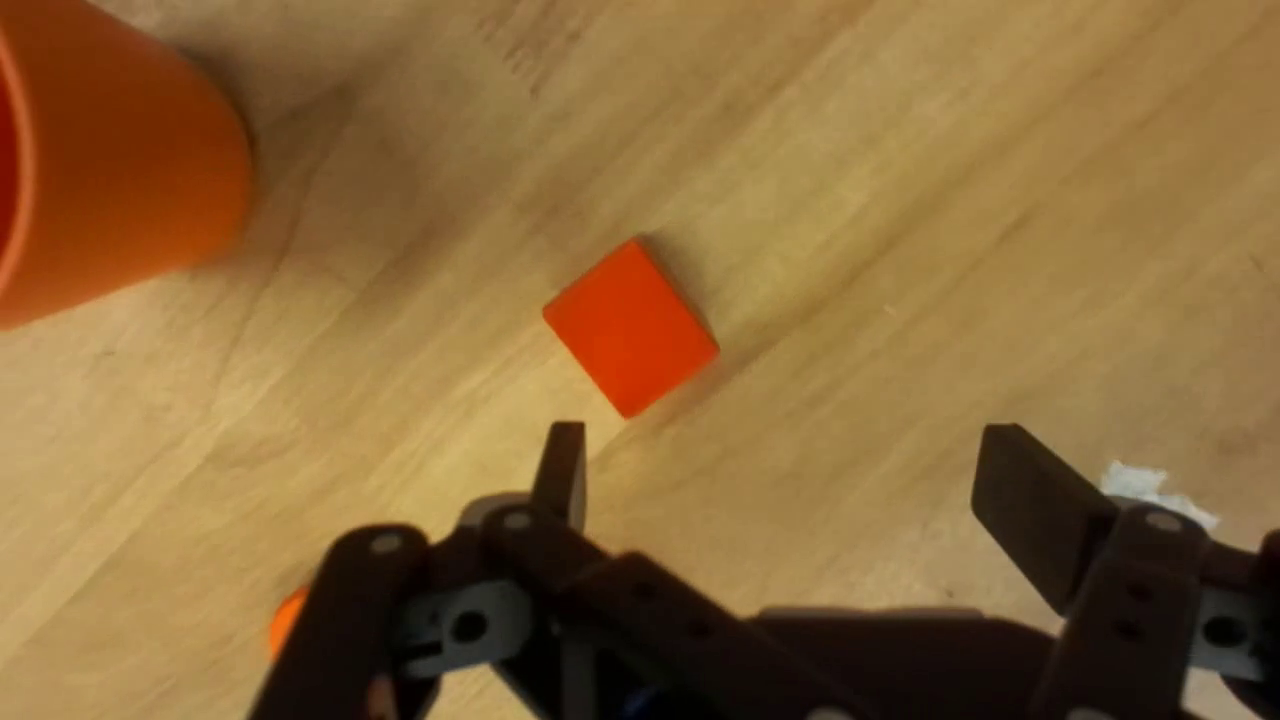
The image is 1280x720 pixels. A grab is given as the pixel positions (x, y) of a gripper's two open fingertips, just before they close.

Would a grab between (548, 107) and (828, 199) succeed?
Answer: No

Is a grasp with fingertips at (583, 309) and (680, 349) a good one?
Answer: No

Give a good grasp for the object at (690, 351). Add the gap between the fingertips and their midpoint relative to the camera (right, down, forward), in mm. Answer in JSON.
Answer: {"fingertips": [[558, 374], [712, 256]], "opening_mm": 50, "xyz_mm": [-2, -12, 190]}

